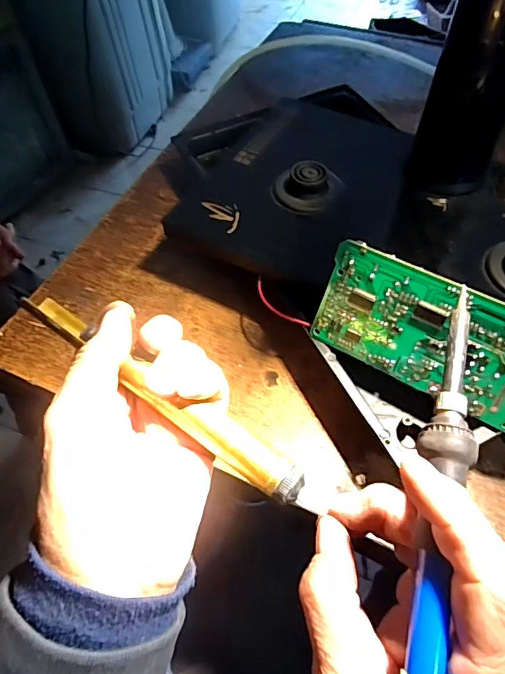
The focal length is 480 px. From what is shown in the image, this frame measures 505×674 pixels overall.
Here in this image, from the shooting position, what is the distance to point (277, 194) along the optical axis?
379mm

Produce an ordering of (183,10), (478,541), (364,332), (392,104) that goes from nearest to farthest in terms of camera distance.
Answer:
(478,541), (364,332), (392,104), (183,10)

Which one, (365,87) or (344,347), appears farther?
(365,87)

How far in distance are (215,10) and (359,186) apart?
7.445 feet

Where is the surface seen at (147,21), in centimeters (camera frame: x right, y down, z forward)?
(-38.6, -115.5, 176.8)

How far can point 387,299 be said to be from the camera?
0.966 ft

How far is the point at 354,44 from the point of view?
24.18 inches

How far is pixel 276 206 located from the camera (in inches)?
14.69

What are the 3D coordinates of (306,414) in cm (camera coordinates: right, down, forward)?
(3.7, 5.2, 32.8)

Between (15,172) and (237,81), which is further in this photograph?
(15,172)

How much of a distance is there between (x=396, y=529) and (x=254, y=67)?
569 millimetres

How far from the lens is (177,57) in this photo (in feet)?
6.653

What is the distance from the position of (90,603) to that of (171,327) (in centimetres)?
12.9

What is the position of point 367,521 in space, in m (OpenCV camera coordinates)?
(0.049, 0.078, 0.204)

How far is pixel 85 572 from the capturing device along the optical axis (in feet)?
0.627

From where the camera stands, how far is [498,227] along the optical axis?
354 mm

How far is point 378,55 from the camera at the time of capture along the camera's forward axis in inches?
23.49

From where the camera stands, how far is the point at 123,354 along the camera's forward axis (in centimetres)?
23.3

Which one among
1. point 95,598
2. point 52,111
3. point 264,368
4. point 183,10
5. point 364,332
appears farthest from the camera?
point 183,10

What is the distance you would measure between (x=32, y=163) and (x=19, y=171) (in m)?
0.058

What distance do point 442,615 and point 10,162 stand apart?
1.858m

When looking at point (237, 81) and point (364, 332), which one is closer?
point (364, 332)

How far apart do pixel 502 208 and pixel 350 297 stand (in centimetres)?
16.1
